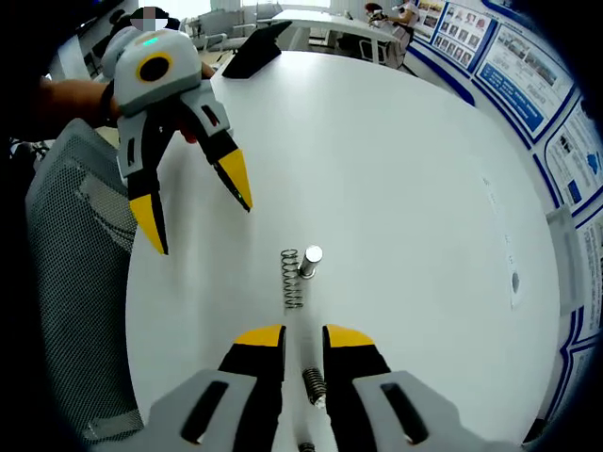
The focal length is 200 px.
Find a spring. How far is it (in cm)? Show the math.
Location: (292, 292)
Edge pixels: (287, 250), (294, 308)
Apparent size = √((294 − 287)² + (308 − 250)²) = 58 px
Physical size ≈ 5.5 cm
Depth = focal length × physical size ÷ apparent size = 200 × 5.5 ÷ 58 = 19.0 cm
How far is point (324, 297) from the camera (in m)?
0.18
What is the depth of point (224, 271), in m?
0.17
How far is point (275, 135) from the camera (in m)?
0.25
